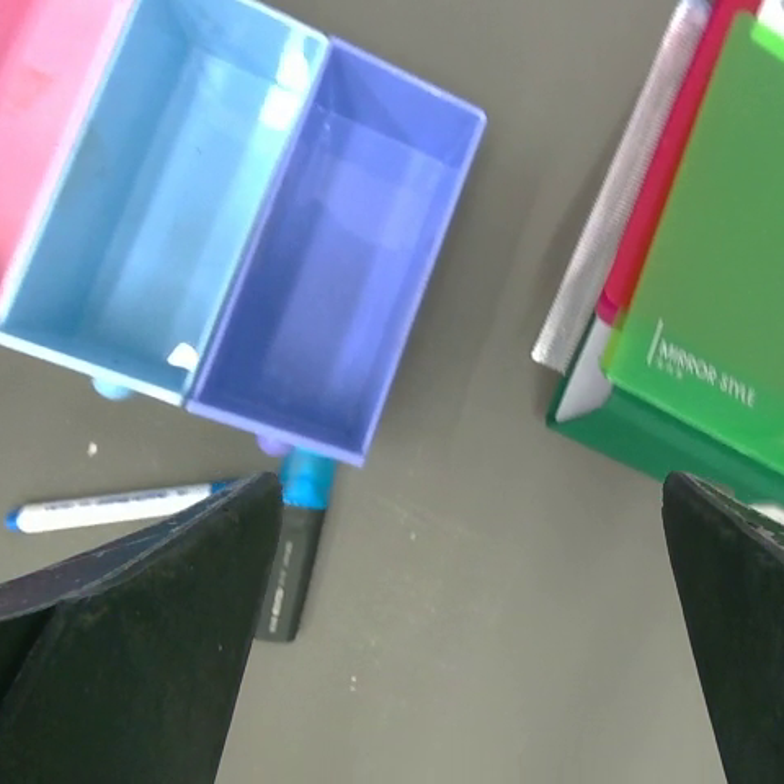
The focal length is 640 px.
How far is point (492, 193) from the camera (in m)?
0.36
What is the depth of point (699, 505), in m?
0.12
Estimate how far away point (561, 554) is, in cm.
37.3
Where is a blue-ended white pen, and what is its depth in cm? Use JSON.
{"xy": [124, 507], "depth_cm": 31.4}
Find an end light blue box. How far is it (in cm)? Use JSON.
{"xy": [299, 363], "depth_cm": 33.7}
